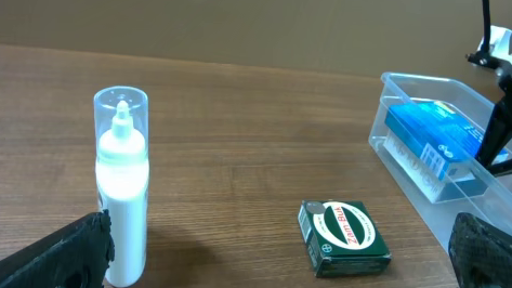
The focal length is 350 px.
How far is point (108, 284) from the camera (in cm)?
24.7
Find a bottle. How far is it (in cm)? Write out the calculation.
Location: (122, 166)
Opposite edges: (98, 187), (147, 186)
Size in the image = sqrt((147 - 98)**2 + (187 - 186)**2) = 49 px
Real size ~ 2.7 cm
Distance from the camera = focal length * real size / size in the image = 350 * 2.7 / 49 = 19.3 cm
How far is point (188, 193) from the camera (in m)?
0.340
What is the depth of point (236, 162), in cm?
39.4
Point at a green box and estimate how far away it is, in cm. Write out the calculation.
Location: (349, 251)
Opposite edges: (305, 239), (379, 234)
Size in the image = sqrt((379 - 305)**2 + (239 - 234)**2) = 74 px
Real size ~ 6.5 cm
Distance from the camera = focal length * real size / size in the image = 350 * 6.5 / 74 = 30.7 cm
